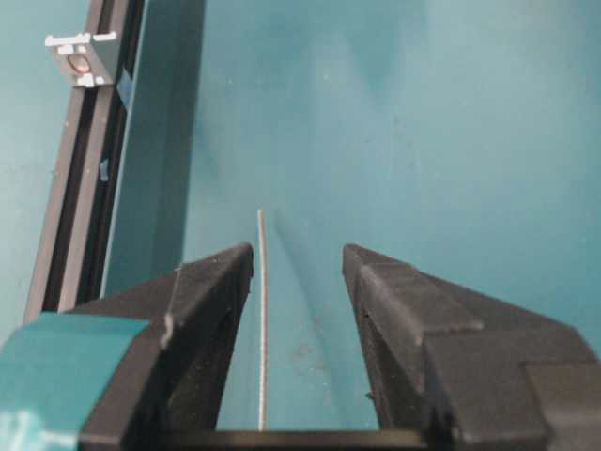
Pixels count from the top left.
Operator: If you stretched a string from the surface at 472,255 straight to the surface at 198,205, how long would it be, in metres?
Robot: 0.126 metres
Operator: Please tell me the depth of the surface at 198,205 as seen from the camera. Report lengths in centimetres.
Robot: 28.6 centimetres
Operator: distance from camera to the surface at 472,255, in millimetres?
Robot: 266 millimetres
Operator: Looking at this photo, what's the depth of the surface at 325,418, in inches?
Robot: 9.4 inches
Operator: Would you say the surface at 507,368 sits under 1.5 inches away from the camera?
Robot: no
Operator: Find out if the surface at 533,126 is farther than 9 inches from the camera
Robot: yes
